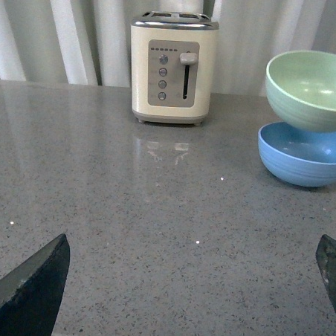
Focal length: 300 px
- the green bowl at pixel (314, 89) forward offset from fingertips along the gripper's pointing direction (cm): 38.1
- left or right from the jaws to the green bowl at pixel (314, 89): right
